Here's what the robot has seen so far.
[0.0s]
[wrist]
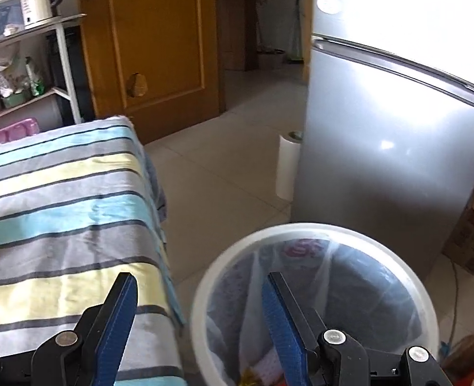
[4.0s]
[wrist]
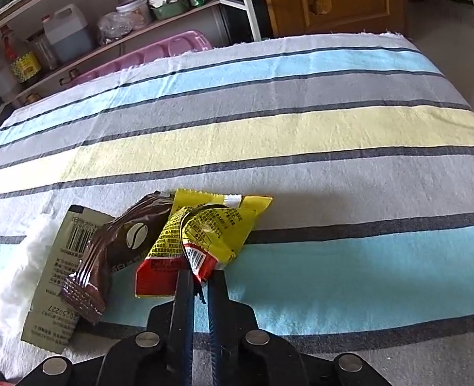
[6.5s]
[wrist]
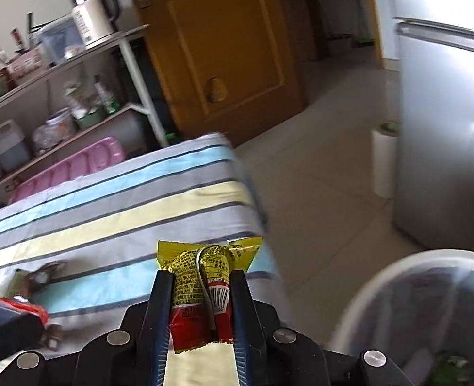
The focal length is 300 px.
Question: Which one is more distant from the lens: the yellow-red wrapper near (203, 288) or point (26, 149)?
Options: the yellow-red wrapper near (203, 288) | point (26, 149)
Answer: point (26, 149)

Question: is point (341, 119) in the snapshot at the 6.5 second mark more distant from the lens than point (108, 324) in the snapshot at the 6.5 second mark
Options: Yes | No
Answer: Yes

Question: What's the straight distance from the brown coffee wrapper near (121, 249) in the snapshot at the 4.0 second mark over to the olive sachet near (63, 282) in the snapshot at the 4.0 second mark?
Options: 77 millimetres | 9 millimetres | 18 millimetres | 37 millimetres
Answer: 37 millimetres

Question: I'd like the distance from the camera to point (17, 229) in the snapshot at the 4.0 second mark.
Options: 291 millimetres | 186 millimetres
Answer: 186 millimetres

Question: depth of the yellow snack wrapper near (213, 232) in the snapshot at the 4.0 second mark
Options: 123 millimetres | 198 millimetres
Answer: 123 millimetres

